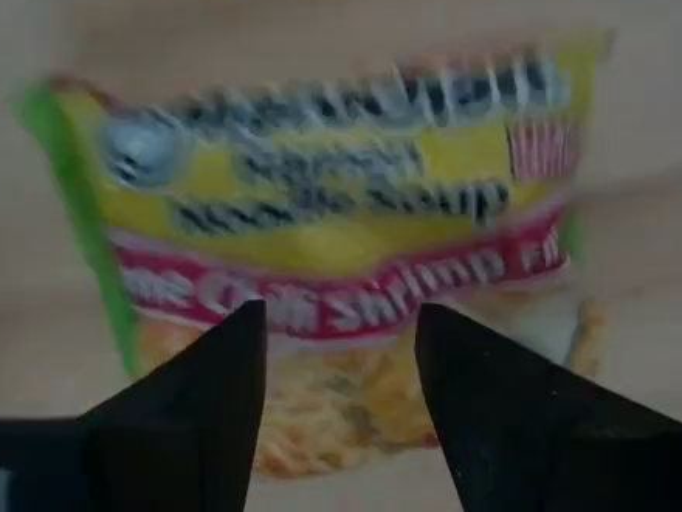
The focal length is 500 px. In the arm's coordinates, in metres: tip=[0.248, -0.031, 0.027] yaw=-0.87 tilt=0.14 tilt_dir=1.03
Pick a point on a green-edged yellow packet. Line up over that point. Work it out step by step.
Green-edged yellow packet: at (337, 249)
Where the gripper would land: (344, 301)
Error right in the image ≈ -0.003 m
Error up in the image ≈ 0.014 m
Image right, in the arm's axes = (cos(yaw), sin(yaw)) = (cos(-0.87), sin(-0.87)) = (0.645, -0.764)
Image up, in the arm's axes = (-sin(yaw), cos(yaw)) = (0.764, 0.645)
Move = error right · image right + error up · image up = -0.003 · (0.645, -0.764) + 0.014 · (0.764, 0.645) = (0.009, 0.011) m
Target = tip + move = (0.248, -0.031) + (0.009, 0.011) = (0.257, -0.020) m
Length of the move = √(0.009² + 0.011²) = 0.014 m
Lined up before the move (within 0.02 m)? 0.014 < 0.02, so yes
